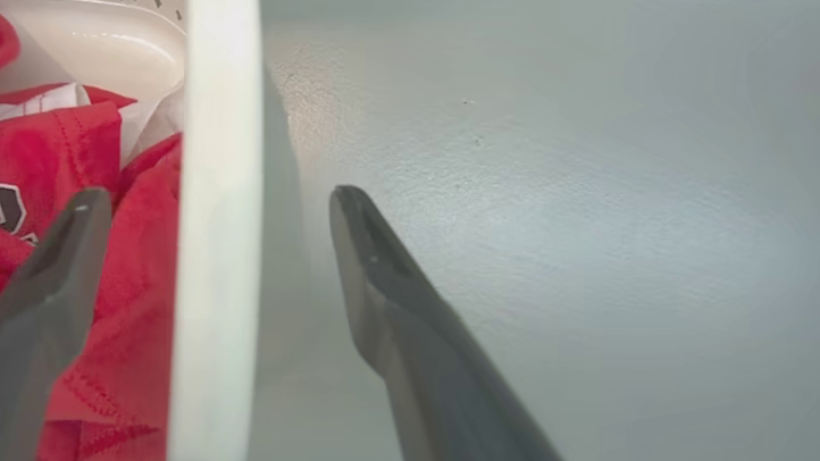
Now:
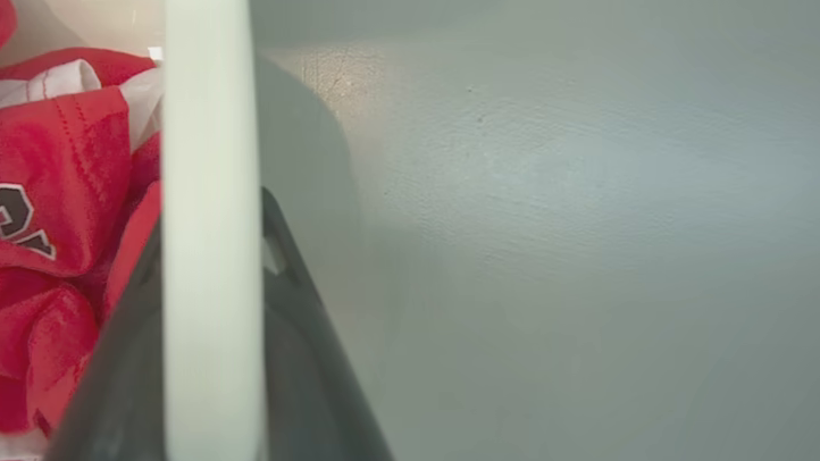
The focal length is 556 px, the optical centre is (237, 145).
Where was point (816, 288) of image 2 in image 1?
[785, 333]
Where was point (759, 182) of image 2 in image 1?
[721, 225]
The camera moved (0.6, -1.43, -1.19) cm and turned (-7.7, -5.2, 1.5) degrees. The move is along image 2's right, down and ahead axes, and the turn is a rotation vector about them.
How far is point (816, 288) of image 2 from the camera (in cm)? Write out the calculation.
Match in image 1: (785, 333)
Lens distortion: too large to triangulate
Estimated depth ≈ 19.2 cm
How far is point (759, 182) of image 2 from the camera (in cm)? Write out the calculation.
Match in image 1: (721, 225)
Lens distortion: too large to triangulate
Estimated depth ≈ 19.7 cm
